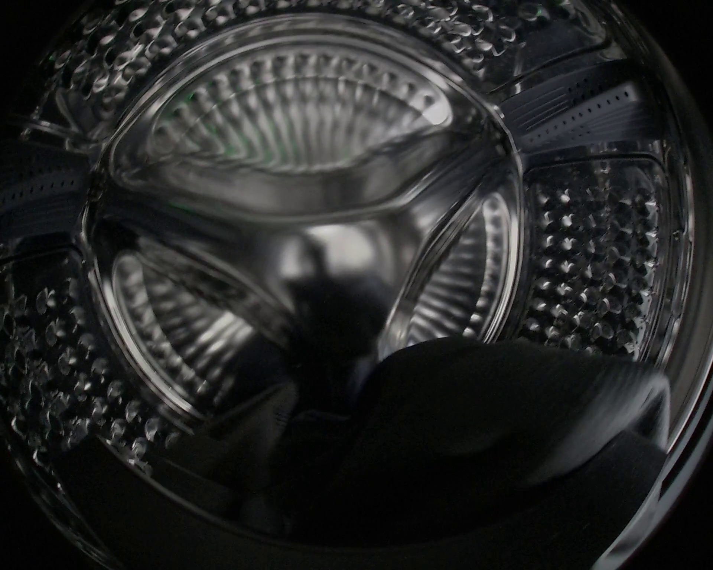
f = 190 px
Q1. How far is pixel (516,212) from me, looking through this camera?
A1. 19.7 centimeters.

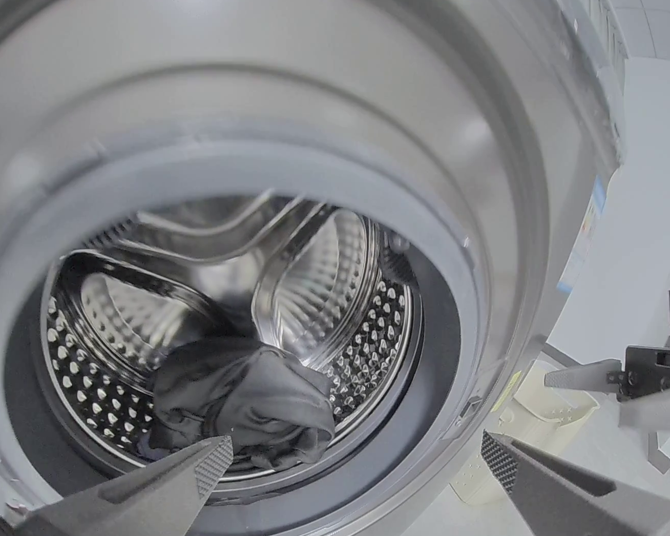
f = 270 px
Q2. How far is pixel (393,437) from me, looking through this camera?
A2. 23.3 centimeters.

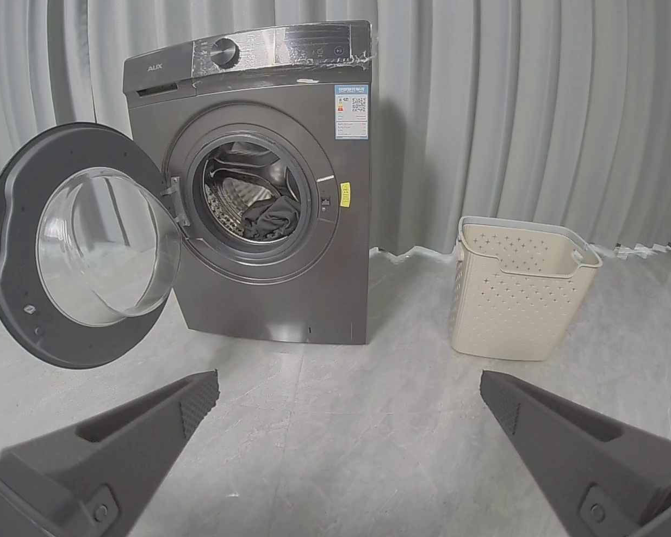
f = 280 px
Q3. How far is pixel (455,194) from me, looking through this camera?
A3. 116.5 centimeters.

